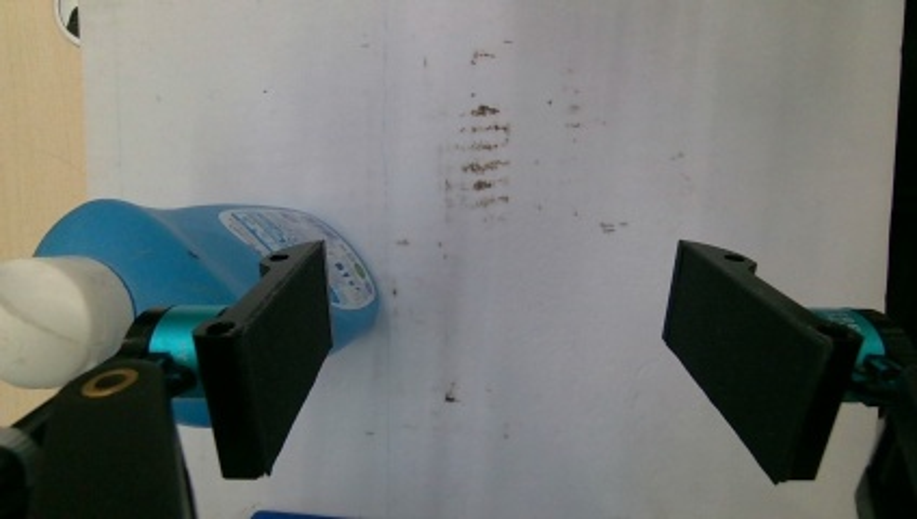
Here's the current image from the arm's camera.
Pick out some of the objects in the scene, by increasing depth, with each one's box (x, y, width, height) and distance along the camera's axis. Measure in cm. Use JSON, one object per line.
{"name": "blue plastic bottle", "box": [0, 199, 378, 188], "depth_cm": 12.7}
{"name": "blue object", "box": [35, 199, 343, 151], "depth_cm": 14.6}

